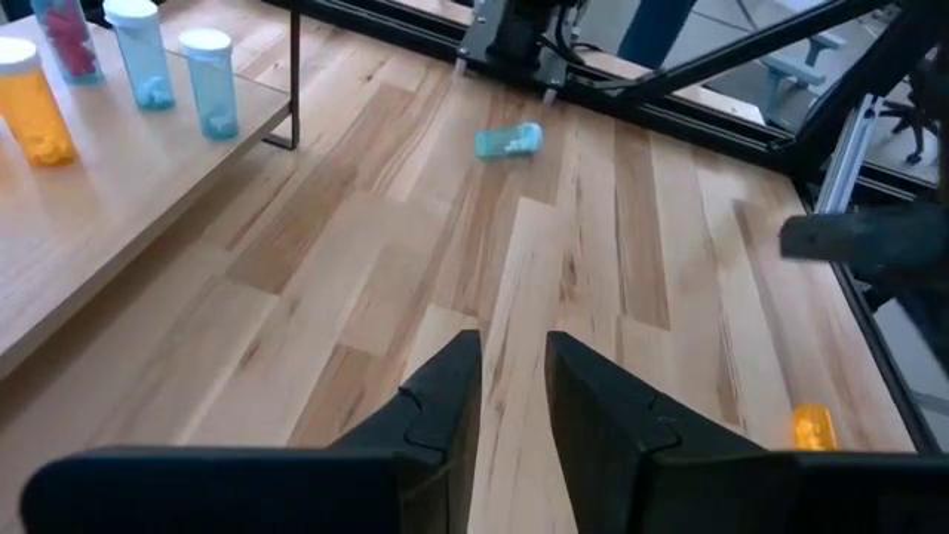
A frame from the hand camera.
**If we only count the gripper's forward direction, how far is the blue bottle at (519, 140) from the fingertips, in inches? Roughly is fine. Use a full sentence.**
The approach-axis offset between the TCP and the blue bottle at (519, 140) is 14 in.

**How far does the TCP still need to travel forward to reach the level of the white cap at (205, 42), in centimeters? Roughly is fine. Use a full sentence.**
The forward distance from the fingertips along the gripper's axis to the white cap at (205, 42) is 20 cm.

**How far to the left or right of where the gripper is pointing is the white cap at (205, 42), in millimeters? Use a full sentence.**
Laterally, the white cap at (205, 42) lies away from the gripper tips by 165 mm left.

